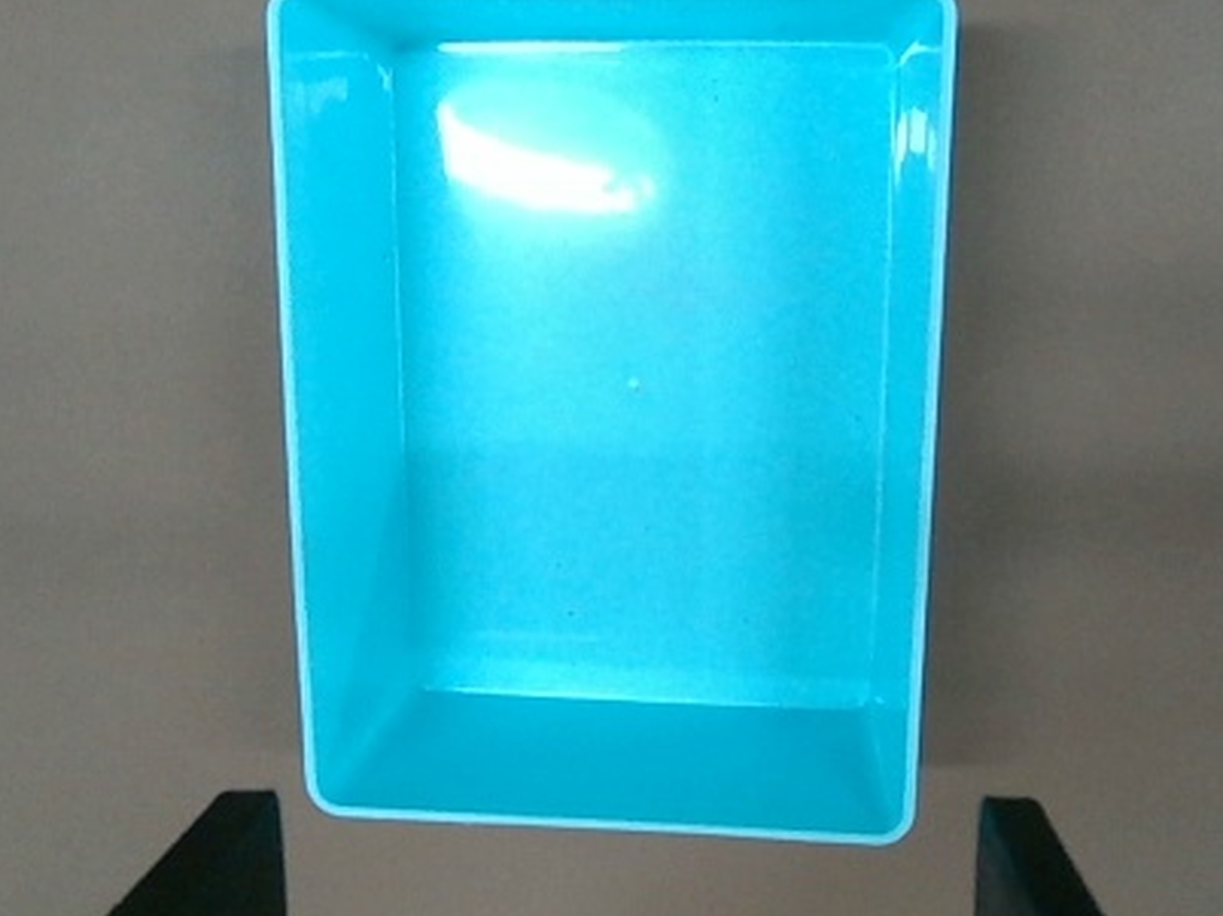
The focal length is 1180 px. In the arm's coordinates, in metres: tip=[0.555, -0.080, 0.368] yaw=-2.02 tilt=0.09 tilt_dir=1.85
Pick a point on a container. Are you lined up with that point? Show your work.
Container: at (609, 229)
Going straight down, the gripper lands at: (738, 431)
Offset right in the picture ≈ -0.055 m
Offset up in the picture ≈ 0.090 m
Picture right, in the arm's axes = (cos(yaw), sin(yaw)) = (cos(-2.02), sin(-2.02)) = (-0.434, -0.901)
Picture up, in the arm's axes = (-sin(yaw), cos(yaw)) = (0.901, -0.434)
Move = offset right × picture right + offset up × picture up = -0.055 × (-0.434, -0.901) + 0.090 × (0.901, -0.434) = (0.105, 0.010) m
Target = tip + move = (0.555, -0.080) + (0.105, 0.010) = (0.660, -0.070) m
Distance to move = √(0.105² + 0.010²) = 0.105 m
Lined up (within 0.02 m)? 0.105 ≥ 0.02, so no
